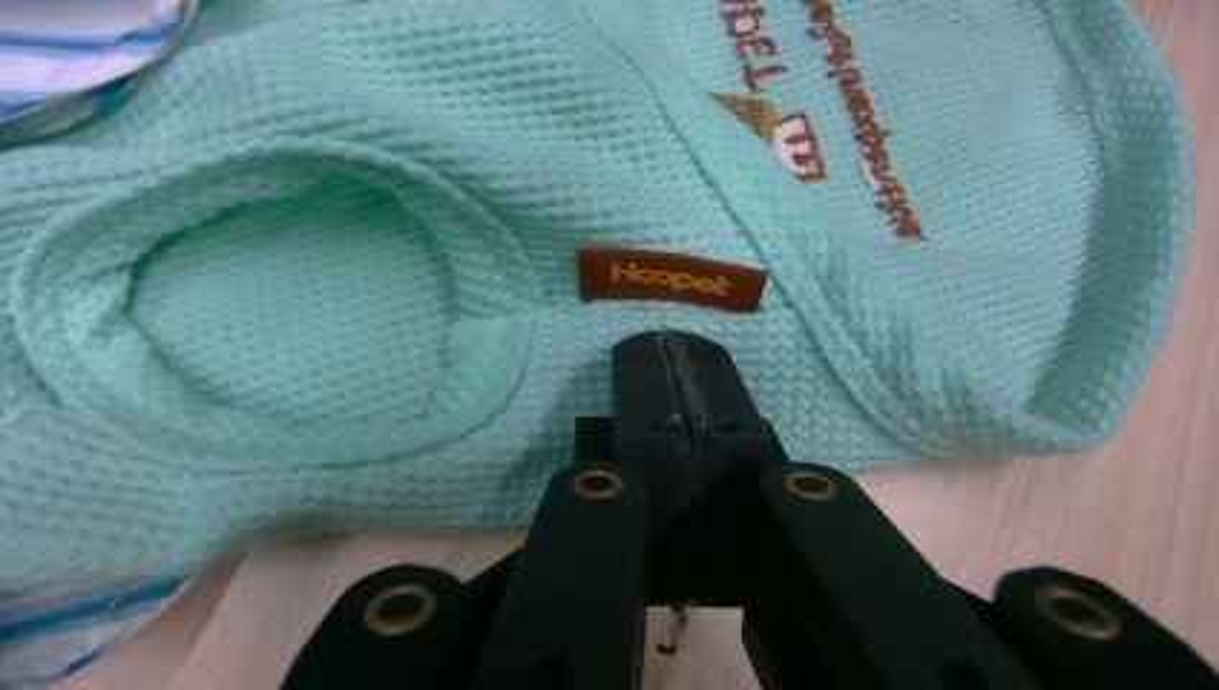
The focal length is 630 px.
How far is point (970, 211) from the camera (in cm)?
13.3
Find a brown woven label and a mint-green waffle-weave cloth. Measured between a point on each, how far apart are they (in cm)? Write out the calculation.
Brown woven label: pixel (625, 274), depth ≈ 11.0 cm
Mint-green waffle-weave cloth: pixel (306, 346), depth ≈ 10.9 cm
Offset in the image plane ≈ 5.7 cm
Depth offset = 11.0 − 10.9 = 0.1 cm
Straight-line distance = √(offset in the image plane² + depth offset²) = √(5.7² + 0.1²) = 5.7 cm
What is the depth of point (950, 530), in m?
0.114
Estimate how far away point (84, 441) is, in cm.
10.0
